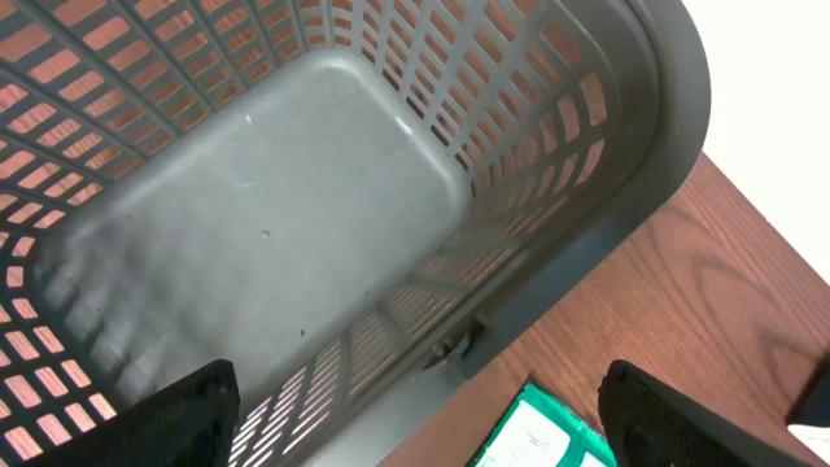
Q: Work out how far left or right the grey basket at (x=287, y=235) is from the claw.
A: left by 12.6 cm
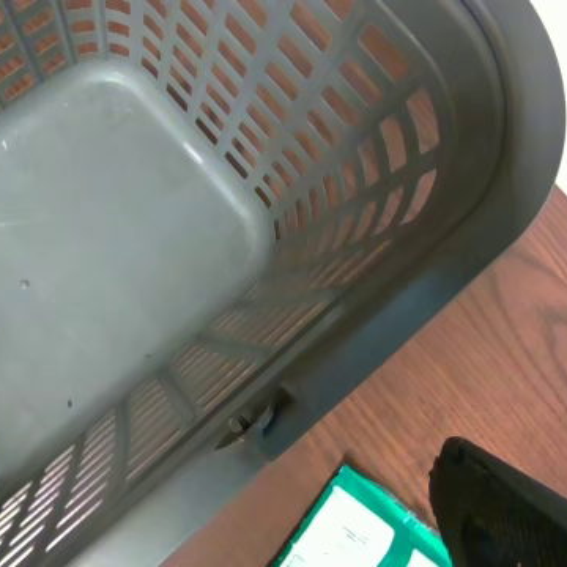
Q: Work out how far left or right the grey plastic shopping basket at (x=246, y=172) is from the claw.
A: right by 3.0 cm
